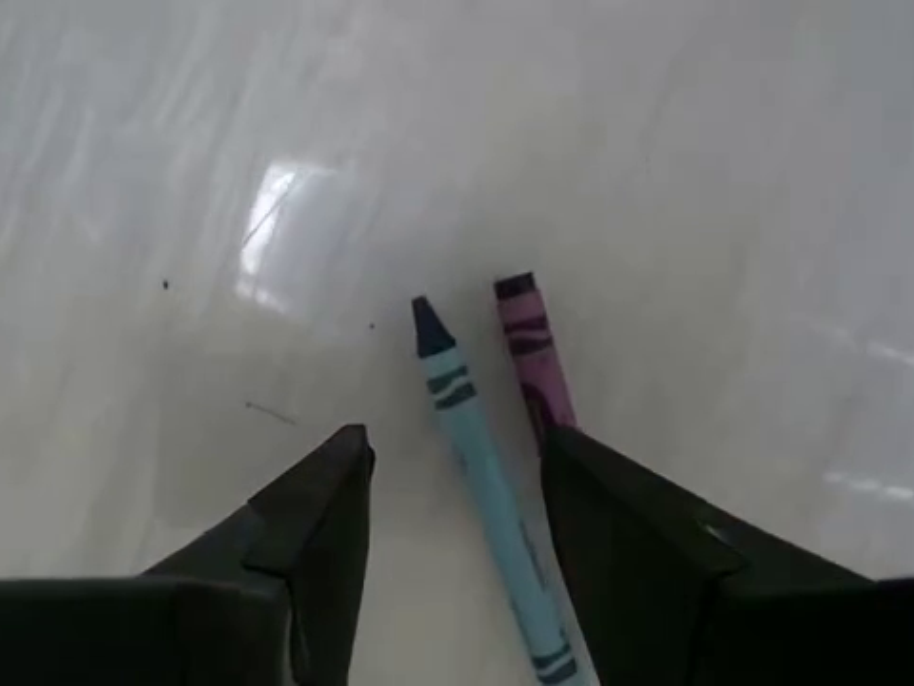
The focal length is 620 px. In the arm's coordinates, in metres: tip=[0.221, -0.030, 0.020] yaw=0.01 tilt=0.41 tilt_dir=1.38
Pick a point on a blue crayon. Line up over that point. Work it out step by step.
Blue crayon: at (488, 479)
Going straight down, the gripper lands at: (451, 452)
Error right in the image ≈ 0.008 m
Error up in the image ≈ -0.005 m
Image right, in the arm's axes = (cos(yaw), sin(yaw)) = (cos(0.01), sin(0.01)) = (1.000, 0.010)
Image up, in the arm's axes = (-sin(yaw), cos(yaw)) = (-0.010, 1.000)
Move = error right · image right + error up · image up = 0.008 · (1.000, 0.010) + (-0.005) · (-0.010, 1.000) = (0.008, -0.005) m
New position = tip + move = (0.221, -0.030) + (0.008, -0.005) = (0.229, -0.035) m
Distance to move = √(0.008² + (-0.005)²) = 0.009 m
Already lined up (within 0.02 m)? 0.009 < 0.02, so yes
